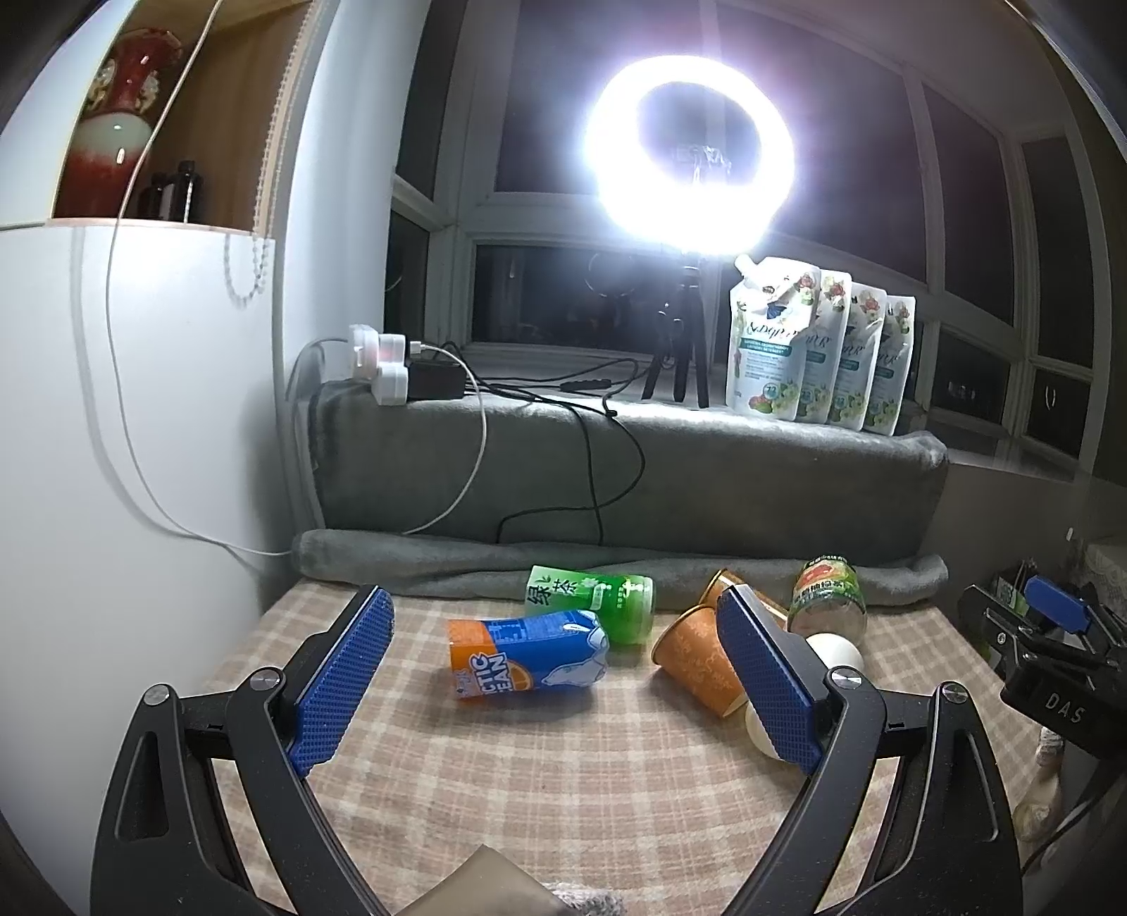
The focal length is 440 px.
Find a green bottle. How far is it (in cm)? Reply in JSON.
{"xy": [620, 602], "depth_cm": 36.4}
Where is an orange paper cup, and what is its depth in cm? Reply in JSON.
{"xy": [690, 650], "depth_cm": 31.2}
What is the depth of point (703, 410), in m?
0.479
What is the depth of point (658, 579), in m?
0.429
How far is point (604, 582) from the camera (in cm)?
38.5
